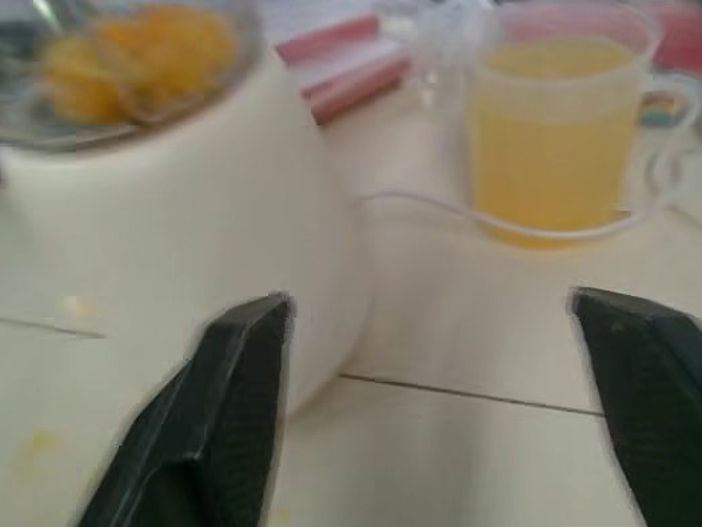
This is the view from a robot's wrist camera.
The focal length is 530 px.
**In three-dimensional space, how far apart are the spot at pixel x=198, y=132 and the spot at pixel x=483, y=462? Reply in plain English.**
About 169 millimetres.

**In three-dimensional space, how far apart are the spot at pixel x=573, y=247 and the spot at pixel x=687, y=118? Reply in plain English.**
About 111 millimetres.

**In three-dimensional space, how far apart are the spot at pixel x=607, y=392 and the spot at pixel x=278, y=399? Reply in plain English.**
About 55 millimetres.

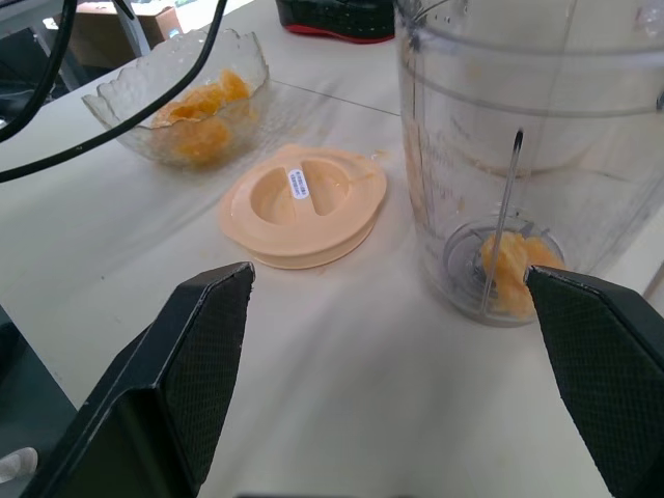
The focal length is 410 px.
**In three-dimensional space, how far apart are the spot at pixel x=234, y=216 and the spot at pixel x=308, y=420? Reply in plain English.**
About 165 millimetres.

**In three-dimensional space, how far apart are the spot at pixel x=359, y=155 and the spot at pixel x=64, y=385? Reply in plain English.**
About 277 millimetres.

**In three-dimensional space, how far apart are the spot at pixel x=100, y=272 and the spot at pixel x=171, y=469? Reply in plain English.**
About 309 millimetres.

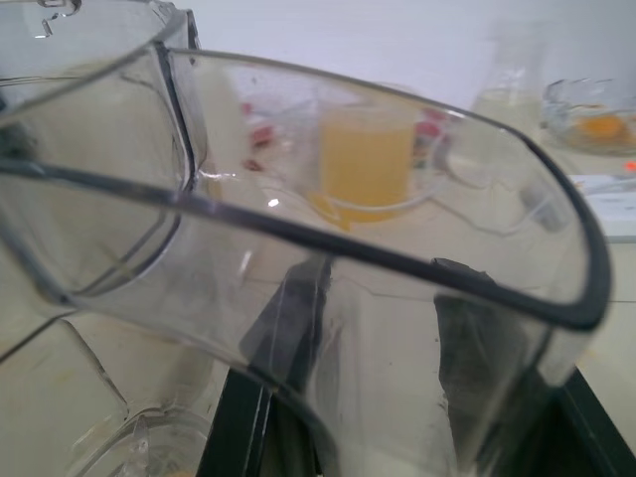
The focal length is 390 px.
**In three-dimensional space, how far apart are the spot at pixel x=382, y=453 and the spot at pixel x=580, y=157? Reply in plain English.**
About 518 millimetres.

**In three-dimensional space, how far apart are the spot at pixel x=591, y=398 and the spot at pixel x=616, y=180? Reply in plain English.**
About 414 millimetres.

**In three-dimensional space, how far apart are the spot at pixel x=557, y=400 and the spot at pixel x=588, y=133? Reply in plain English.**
About 559 millimetres.

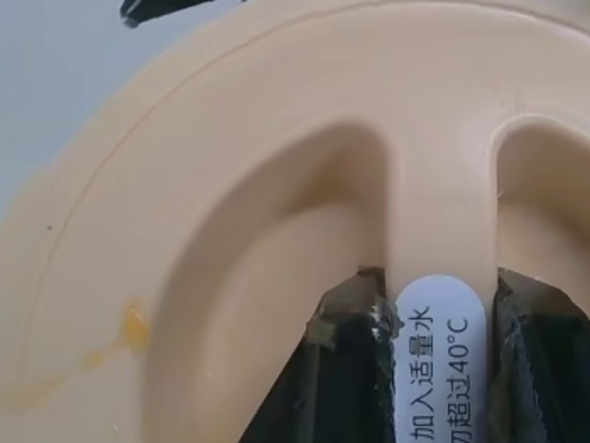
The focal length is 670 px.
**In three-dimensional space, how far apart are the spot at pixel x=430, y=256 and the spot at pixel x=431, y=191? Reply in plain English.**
About 10 millimetres.

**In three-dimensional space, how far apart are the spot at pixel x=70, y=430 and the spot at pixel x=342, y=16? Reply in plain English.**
About 75 millimetres.

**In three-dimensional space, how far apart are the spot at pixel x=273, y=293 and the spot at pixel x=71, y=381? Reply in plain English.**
About 34 millimetres.

